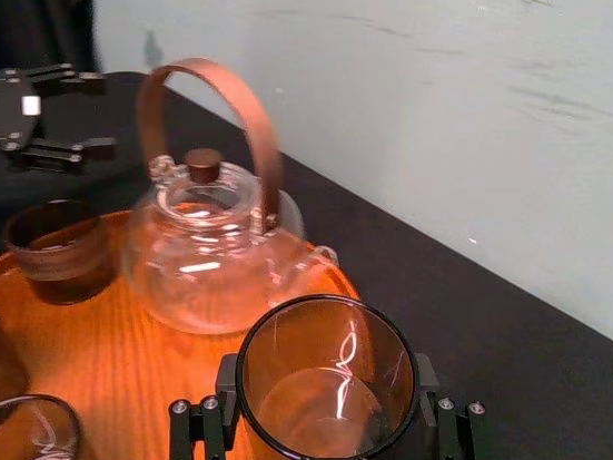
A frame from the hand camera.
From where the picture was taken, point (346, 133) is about 50.0 cm away.
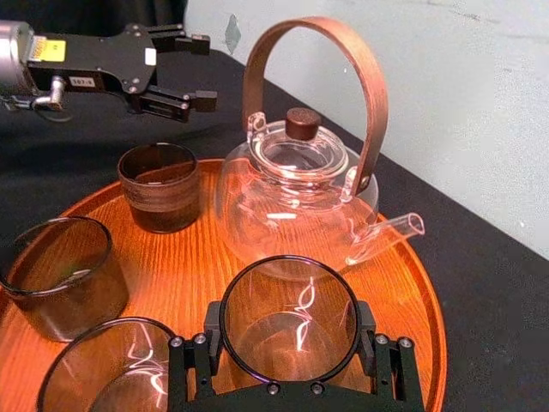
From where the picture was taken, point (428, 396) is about 21.6 cm away.
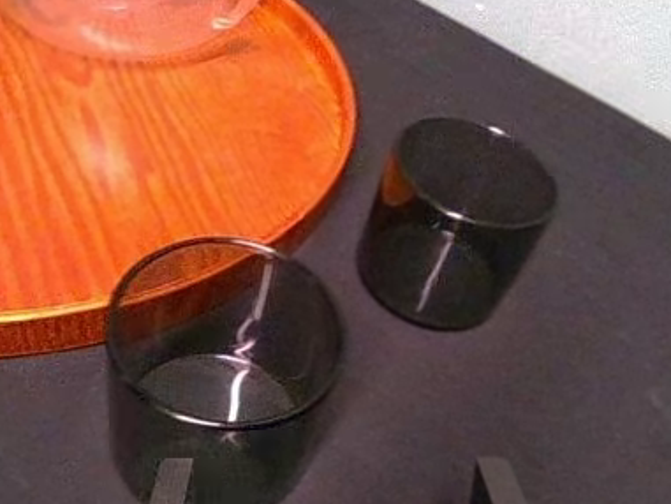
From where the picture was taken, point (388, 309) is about 28.5 cm away.
